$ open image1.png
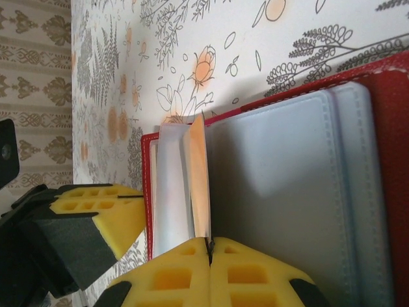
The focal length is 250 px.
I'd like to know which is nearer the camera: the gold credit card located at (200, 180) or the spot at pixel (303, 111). the spot at pixel (303, 111)
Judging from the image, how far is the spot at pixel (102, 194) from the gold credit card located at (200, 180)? 11.3 cm
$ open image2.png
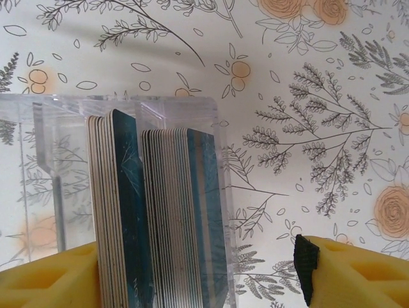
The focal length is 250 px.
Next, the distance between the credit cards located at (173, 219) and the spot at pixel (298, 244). 4.7 cm
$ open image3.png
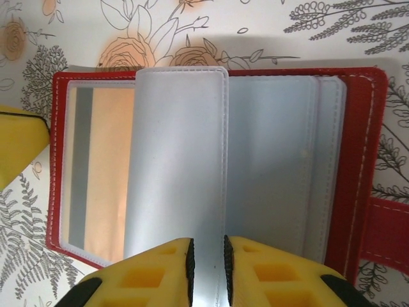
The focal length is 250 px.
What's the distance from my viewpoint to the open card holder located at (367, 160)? 8.2 cm
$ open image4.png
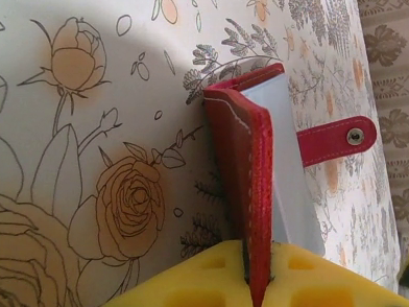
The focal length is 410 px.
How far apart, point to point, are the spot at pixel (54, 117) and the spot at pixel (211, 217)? 7.0 cm
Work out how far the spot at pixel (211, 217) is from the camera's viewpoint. 14.3 cm
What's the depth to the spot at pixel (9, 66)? 8.3 cm
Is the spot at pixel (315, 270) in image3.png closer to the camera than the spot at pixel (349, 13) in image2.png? yes
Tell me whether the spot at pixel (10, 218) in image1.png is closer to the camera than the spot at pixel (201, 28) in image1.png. no
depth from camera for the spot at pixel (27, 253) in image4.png 8.3 cm
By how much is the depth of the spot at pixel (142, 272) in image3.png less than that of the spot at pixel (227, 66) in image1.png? 4.4 cm
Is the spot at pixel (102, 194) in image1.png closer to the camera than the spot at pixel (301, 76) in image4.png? yes
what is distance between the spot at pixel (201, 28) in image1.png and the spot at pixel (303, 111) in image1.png 8.6 cm
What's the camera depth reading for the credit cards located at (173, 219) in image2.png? 7.9 cm
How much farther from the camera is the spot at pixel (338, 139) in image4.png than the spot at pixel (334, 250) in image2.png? 14.3 cm
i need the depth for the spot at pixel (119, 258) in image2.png 6.8 cm
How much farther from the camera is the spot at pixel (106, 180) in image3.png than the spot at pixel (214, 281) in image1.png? 6.3 cm
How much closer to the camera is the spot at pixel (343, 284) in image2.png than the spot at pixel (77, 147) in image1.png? 46.0 cm
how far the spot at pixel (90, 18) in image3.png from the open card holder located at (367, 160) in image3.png 15.3 cm
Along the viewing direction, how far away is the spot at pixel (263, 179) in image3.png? 8.9 cm
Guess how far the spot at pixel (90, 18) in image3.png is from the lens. 13.8 cm
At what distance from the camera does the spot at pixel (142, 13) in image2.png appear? 14.9 cm
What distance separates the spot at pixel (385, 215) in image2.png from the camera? 18.4 cm
